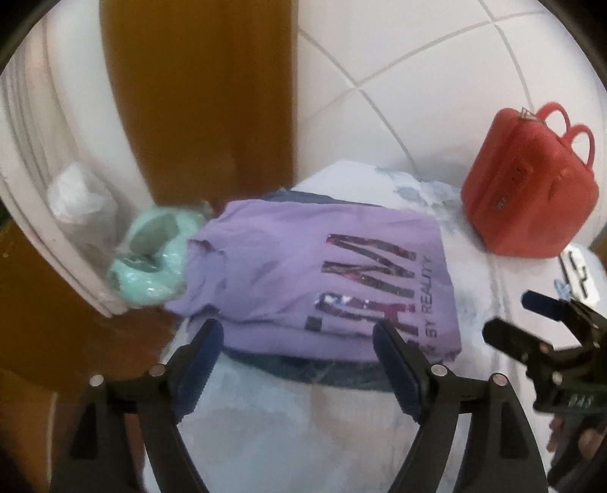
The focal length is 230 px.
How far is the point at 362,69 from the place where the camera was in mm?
368

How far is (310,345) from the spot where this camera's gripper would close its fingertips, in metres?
0.060

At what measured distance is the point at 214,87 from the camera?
33.7 centimetres

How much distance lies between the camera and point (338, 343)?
177 mm

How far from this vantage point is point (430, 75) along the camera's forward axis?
1.073 feet

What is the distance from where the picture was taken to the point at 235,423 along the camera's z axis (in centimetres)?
18.5

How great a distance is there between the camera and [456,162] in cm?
46.7

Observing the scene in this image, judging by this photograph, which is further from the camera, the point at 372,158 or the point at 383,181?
the point at 372,158

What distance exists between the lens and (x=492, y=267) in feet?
0.968

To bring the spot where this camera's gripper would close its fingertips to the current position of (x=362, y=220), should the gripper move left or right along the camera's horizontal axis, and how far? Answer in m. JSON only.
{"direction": "right", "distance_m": 0.074}

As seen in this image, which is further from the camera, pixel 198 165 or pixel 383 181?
pixel 198 165

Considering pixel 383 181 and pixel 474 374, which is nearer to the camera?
pixel 474 374

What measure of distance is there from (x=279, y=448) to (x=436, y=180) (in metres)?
0.657

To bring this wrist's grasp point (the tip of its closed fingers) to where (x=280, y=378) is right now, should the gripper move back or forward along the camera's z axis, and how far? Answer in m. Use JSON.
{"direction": "forward", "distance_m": 0.083}

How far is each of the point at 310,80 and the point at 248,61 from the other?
0.167m

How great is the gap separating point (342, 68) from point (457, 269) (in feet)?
1.477

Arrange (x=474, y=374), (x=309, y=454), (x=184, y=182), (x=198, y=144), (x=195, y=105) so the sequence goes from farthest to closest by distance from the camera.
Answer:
(x=184, y=182)
(x=198, y=144)
(x=195, y=105)
(x=474, y=374)
(x=309, y=454)

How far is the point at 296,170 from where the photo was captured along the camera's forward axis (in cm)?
61.3

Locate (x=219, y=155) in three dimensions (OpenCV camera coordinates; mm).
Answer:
(-170, -222, 461)

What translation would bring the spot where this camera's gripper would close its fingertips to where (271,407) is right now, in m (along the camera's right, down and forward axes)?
(-0.025, 0.113, 0.066)

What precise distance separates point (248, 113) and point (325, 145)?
223 millimetres

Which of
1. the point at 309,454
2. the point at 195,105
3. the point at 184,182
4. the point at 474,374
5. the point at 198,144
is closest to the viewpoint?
the point at 309,454

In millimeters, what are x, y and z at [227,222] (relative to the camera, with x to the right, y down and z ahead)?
(-80, -40, 258)

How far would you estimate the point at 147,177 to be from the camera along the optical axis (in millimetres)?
497

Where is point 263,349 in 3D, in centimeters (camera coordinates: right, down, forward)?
(-2.8, 7.5, 18.1)

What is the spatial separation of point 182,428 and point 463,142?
73.6 centimetres

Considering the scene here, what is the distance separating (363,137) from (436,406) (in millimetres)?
573
